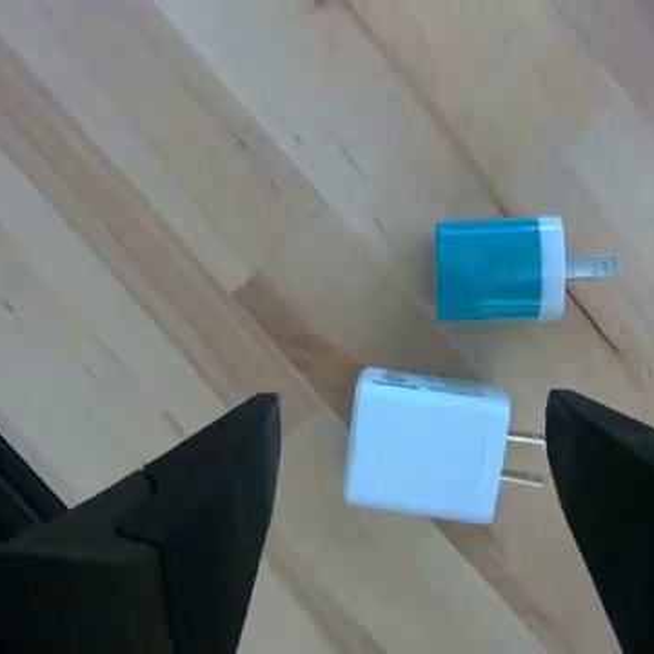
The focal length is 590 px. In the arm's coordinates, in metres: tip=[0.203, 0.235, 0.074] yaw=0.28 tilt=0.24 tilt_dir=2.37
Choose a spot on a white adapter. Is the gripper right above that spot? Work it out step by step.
White adapter: pixel (431, 420)
Where the gripper would land: (434, 340)
Gap right in the picture ≈ 0.001 m
Gap up in the picture ≈ -0.019 m
Picture right, in the arm's axes = (cos(yaw), sin(yaw)) = (cos(0.28), sin(0.28)) = (0.961, 0.276)
Picture up, in the arm's axes = (-sin(yaw), cos(yaw)) = (-0.276, 0.961)
Move = gap right × picture right + gap up × picture up = 0.001 × (0.961, 0.276) + (-0.019) × (-0.276, 0.961) = (0.006, -0.018) m
Goal = tip + move = (0.203, 0.235) + (0.006, -0.018) = (0.209, 0.217) m
Distance to move = √(0.006² + (-0.018)²) = 0.019 m
Lined up (within 0.02 m)? 0.019 < 0.02, so yes
